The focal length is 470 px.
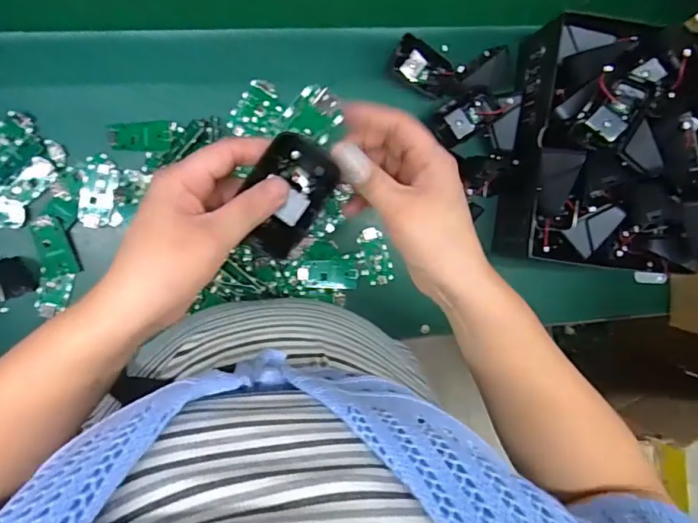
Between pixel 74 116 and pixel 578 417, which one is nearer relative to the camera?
pixel 578 417

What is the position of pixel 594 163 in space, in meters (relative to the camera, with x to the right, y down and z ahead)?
(0.236, -0.094, 0.455)

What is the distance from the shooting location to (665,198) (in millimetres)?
463

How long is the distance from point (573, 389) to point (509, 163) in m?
0.30

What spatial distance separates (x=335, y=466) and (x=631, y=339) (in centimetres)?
107.0

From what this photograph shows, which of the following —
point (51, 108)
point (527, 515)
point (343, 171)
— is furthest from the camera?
point (51, 108)

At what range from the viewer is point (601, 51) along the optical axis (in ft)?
1.53

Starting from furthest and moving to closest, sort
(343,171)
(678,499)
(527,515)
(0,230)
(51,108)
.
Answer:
(678,499), (51,108), (0,230), (343,171), (527,515)

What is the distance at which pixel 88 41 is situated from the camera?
1.726 feet

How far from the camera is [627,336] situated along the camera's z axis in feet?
3.50

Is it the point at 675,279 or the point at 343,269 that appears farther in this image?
the point at 675,279

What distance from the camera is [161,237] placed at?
0.779 feet

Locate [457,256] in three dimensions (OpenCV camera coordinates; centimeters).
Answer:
(6.4, -0.3, 28.0)

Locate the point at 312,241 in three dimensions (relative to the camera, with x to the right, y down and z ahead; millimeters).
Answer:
(-40, -22, 514)

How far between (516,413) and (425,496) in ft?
0.44

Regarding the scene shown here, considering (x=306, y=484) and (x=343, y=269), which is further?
(x=343, y=269)

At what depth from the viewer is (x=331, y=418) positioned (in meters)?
0.23

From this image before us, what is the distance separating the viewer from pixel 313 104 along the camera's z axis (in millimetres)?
274

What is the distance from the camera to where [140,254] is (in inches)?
9.36

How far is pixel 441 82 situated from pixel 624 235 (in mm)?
252

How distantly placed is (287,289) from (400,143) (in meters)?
0.26

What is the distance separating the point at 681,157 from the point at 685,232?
0.07 meters

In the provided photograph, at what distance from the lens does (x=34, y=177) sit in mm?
483
